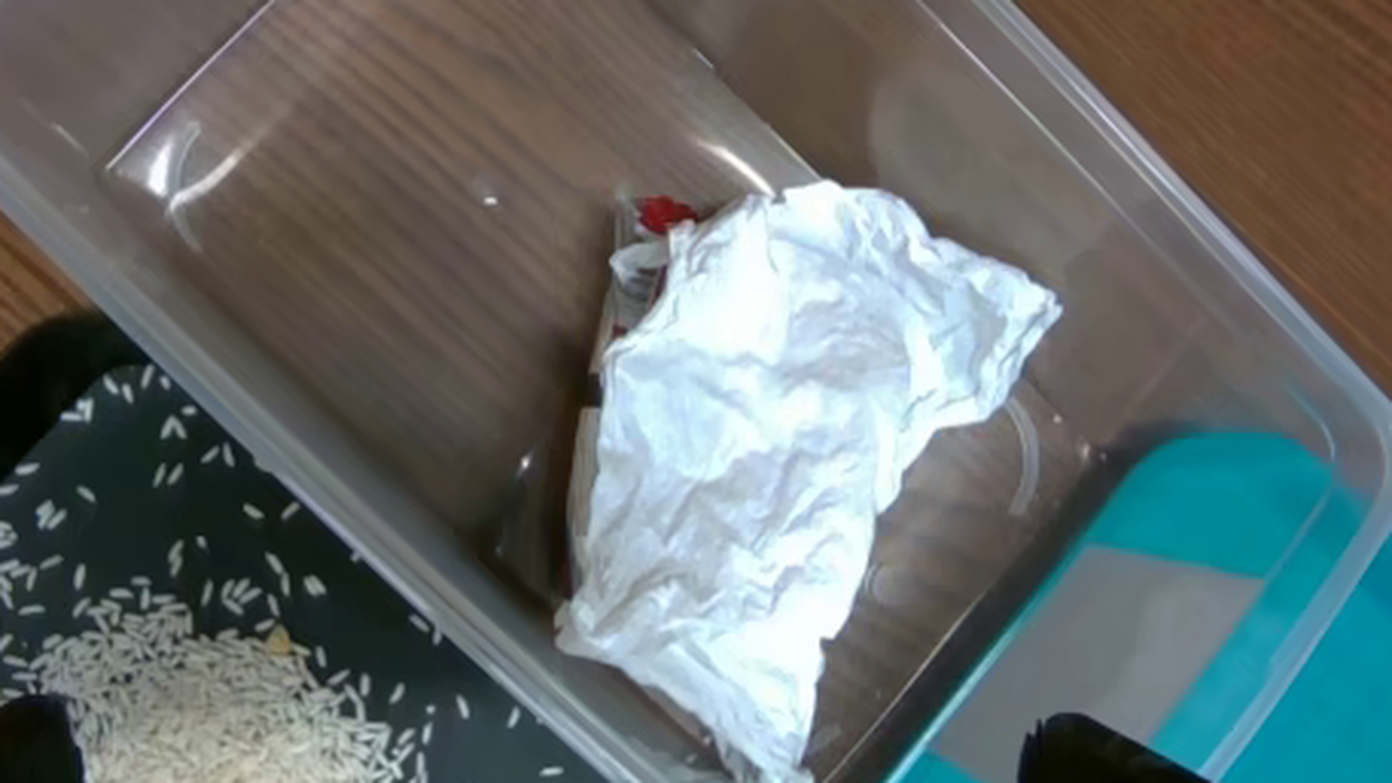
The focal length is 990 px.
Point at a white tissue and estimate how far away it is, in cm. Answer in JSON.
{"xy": [833, 339], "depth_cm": 27.5}
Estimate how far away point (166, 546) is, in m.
0.284
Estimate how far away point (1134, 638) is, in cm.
25.7
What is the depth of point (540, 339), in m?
0.306
